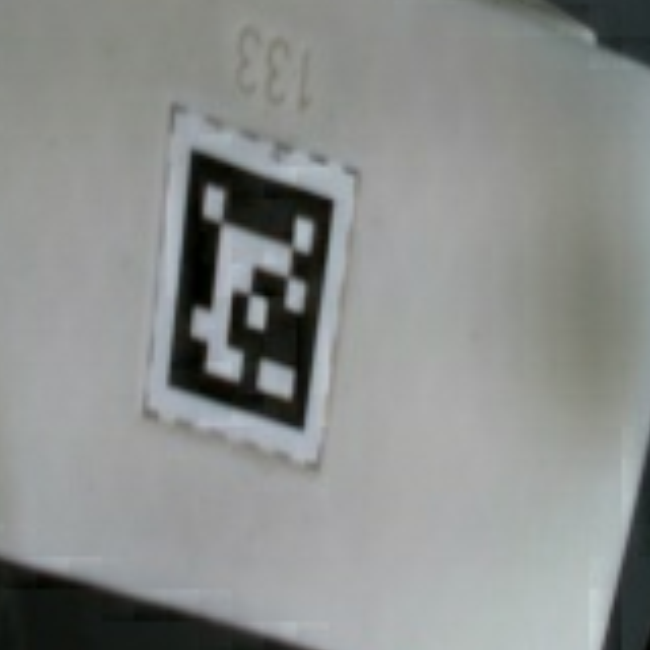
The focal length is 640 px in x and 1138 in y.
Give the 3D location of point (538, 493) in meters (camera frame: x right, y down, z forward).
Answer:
(0.032, 0.014, 0.097)

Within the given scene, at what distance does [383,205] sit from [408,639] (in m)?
0.04

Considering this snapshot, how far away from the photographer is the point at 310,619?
0.10 metres

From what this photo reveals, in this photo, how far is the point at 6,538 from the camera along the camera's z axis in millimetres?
91

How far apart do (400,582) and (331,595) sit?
10 mm

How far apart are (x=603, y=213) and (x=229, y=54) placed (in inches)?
2.08

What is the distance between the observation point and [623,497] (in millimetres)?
98

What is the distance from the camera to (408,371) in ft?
0.30

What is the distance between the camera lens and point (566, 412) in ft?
0.31

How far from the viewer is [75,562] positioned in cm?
9.3

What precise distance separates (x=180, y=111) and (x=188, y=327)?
1.7cm

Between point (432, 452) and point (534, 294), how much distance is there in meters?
0.02

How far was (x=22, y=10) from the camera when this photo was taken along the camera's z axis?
80 mm

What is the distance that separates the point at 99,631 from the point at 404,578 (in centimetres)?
24.1

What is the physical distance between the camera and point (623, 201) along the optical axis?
0.09 meters

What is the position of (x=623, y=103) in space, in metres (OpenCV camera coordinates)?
(0.040, -0.017, 0.088)

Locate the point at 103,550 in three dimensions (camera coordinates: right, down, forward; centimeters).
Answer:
(-3.2, 1.8, 9.3)

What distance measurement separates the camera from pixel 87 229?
0.09 metres
